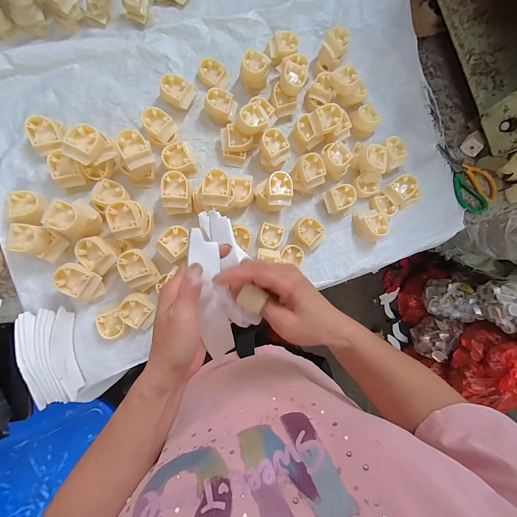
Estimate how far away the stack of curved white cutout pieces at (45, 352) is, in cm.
44.0
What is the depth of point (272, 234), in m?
0.512
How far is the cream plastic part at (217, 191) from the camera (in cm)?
45.5
